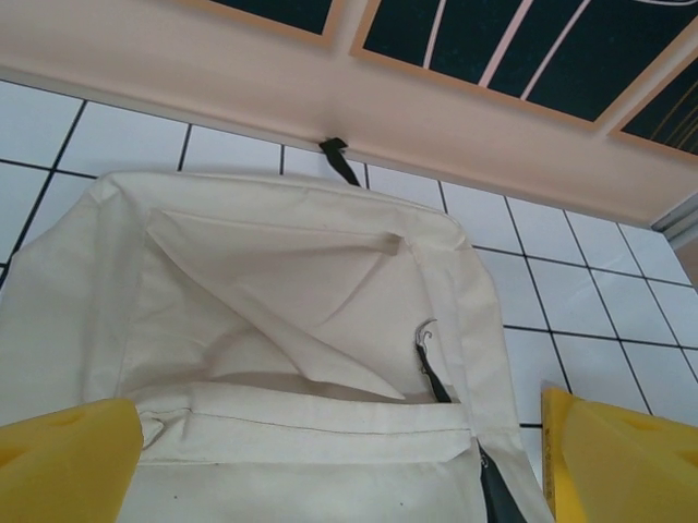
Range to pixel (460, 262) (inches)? 16.2 inches
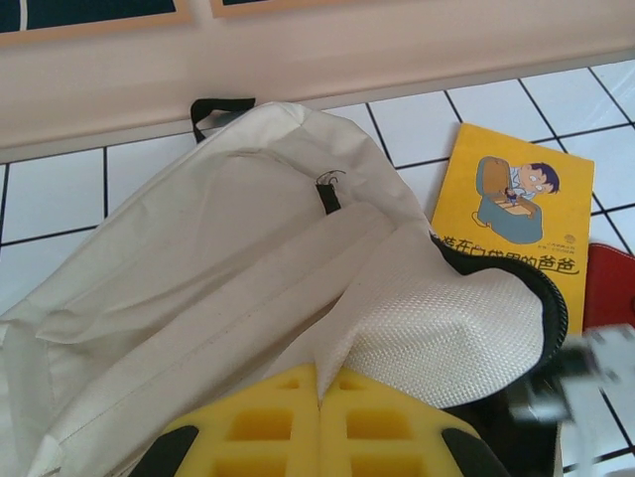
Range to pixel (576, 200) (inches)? 15.3 inches
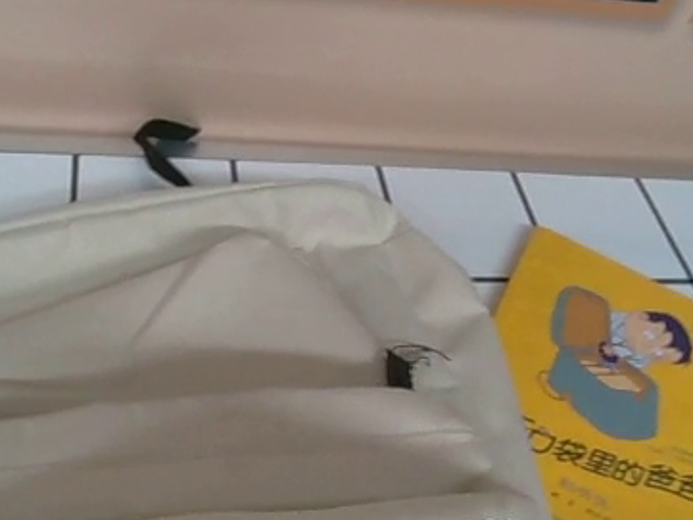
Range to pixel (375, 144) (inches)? 21.7 inches
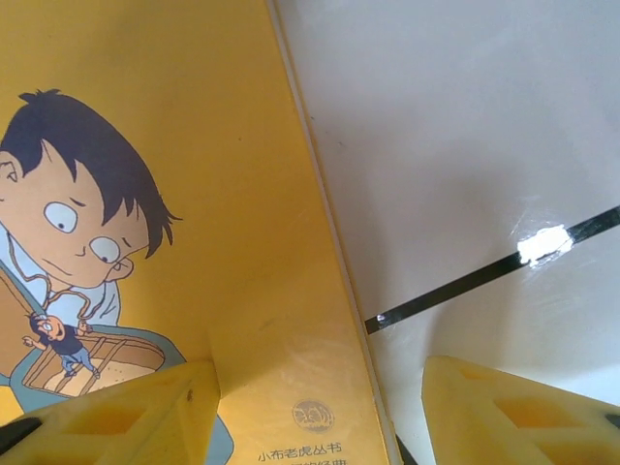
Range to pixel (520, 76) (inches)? 2.8 inches
